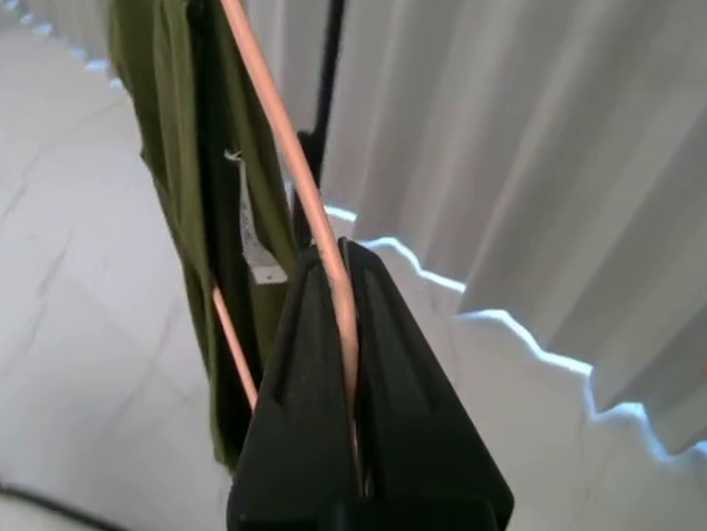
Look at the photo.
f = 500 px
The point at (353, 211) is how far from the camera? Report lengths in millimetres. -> 1719mm
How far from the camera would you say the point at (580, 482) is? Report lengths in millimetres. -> 1224mm
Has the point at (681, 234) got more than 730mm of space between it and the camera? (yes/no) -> yes
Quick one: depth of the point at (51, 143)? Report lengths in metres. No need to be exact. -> 1.79m
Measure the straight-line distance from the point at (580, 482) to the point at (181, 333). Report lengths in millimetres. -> 1054mm
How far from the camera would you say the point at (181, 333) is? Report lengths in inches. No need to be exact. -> 52in
